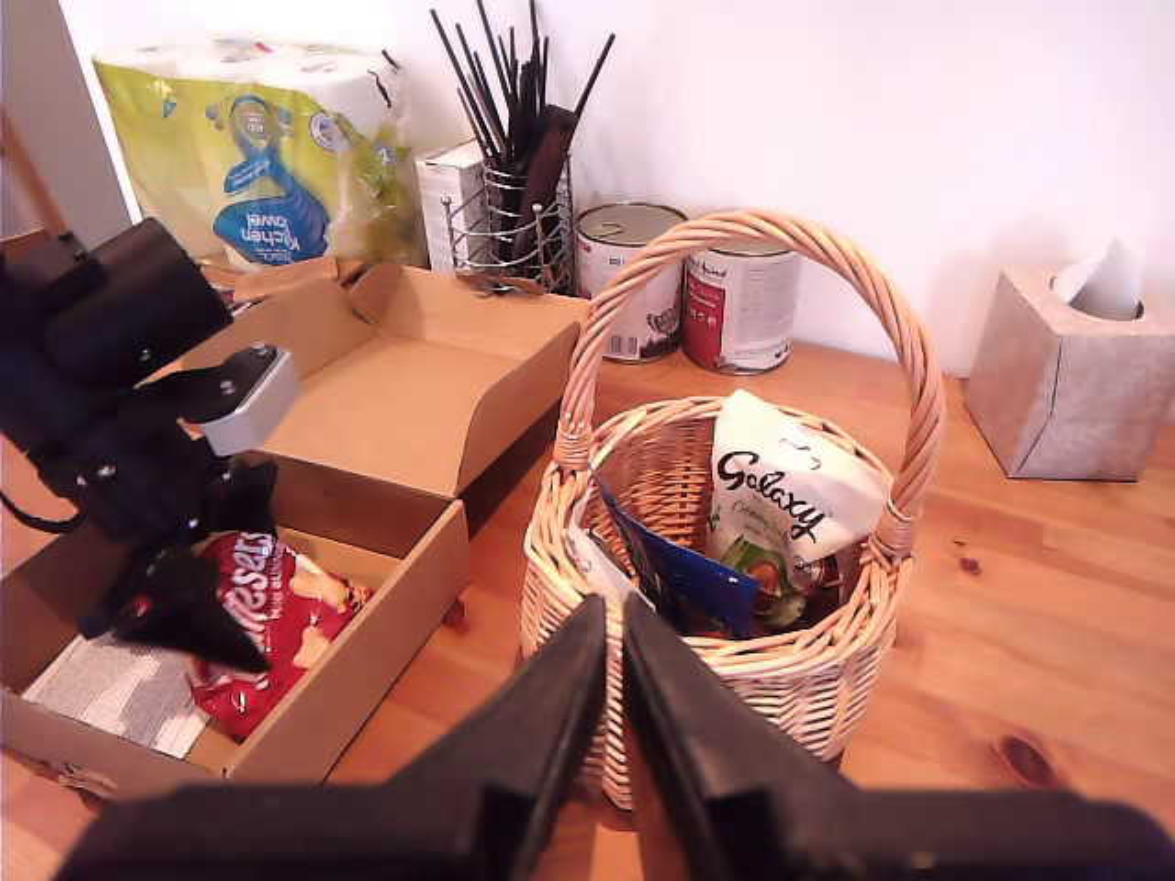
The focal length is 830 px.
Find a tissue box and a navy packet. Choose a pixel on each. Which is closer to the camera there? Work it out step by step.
Tissue box: pixel (1067, 368), depth ≈ 58.8 cm
Navy packet: pixel (672, 569), depth ≈ 35.7 cm
Comparison: 35.7 < 58.8
Closer: navy packet
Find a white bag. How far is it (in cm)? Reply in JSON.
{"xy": [783, 496], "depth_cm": 43.8}
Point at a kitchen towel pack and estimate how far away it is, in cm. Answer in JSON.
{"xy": [257, 155], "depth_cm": 82.7}
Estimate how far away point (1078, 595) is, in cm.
54.1
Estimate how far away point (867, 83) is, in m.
0.68
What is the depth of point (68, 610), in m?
0.48
